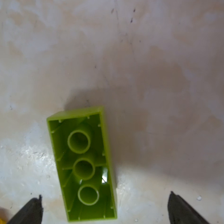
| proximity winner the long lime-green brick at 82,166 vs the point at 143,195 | the long lime-green brick at 82,166 |
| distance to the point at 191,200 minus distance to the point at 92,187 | 2.3 centimetres |
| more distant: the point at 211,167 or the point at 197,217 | the point at 211,167 |
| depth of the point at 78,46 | 10.3 centimetres |
